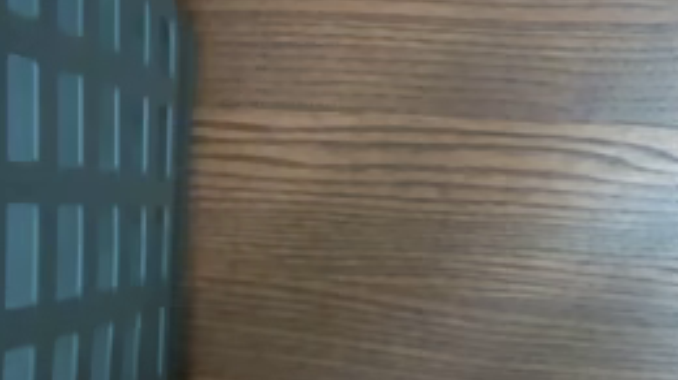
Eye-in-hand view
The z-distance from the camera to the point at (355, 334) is 13.8in.
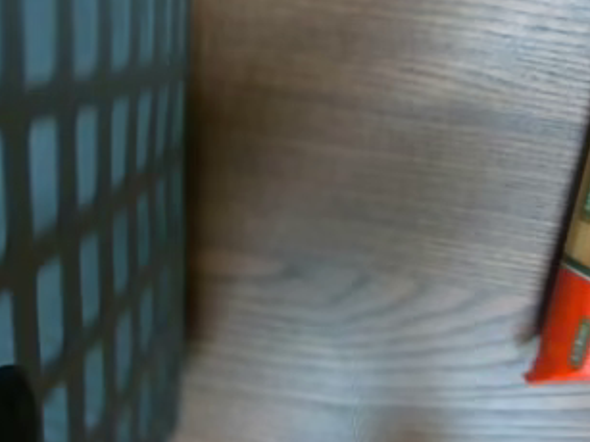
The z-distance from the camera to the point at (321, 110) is 12.0in.
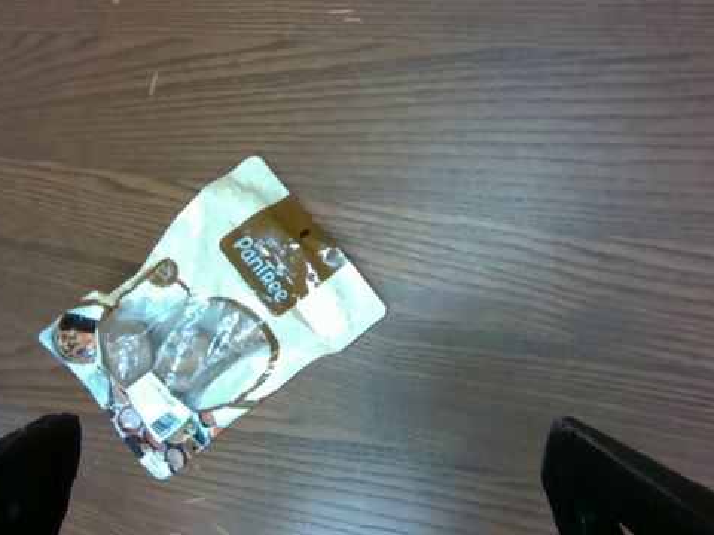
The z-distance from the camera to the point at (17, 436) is 2.9in.
